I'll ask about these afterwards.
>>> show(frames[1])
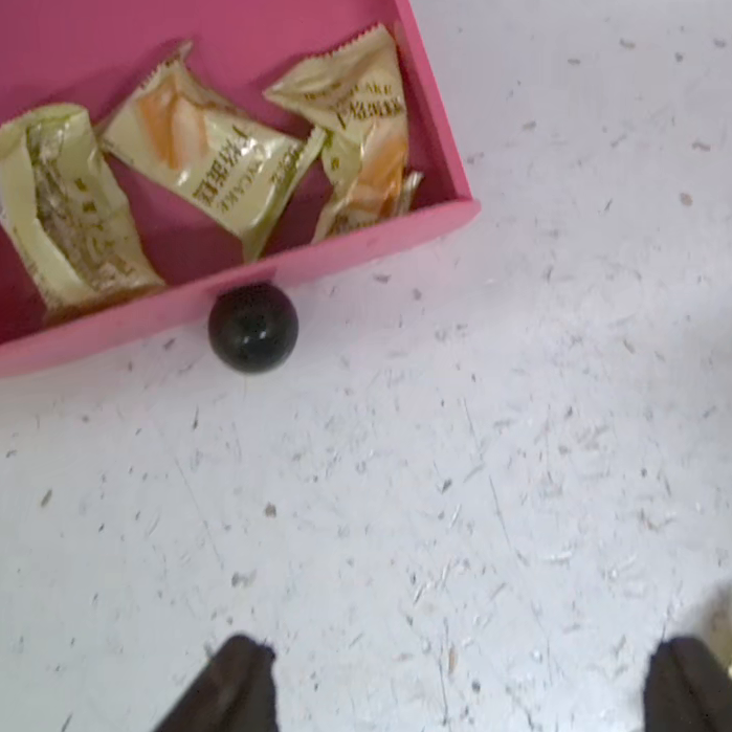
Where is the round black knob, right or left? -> Left.
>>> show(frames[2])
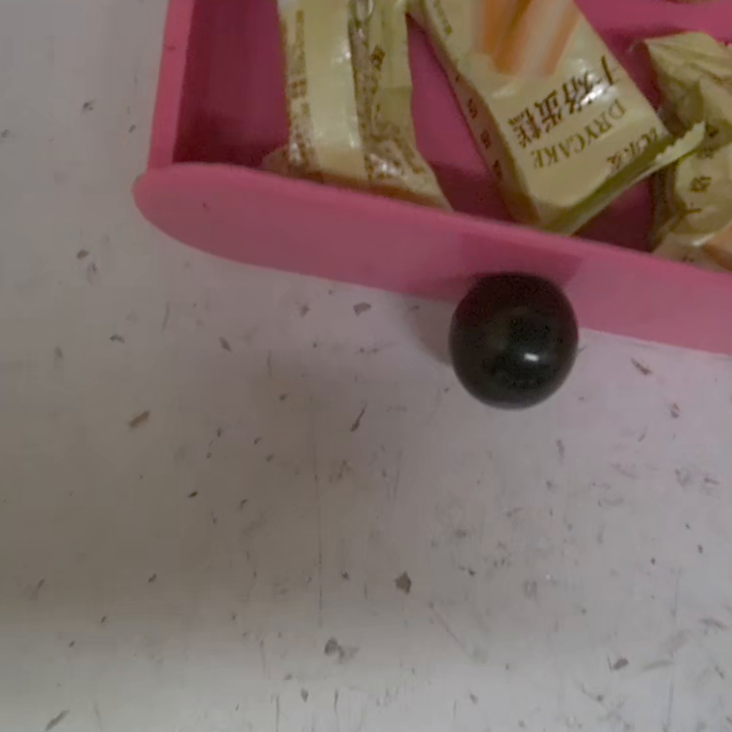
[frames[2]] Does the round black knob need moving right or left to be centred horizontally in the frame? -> Left.
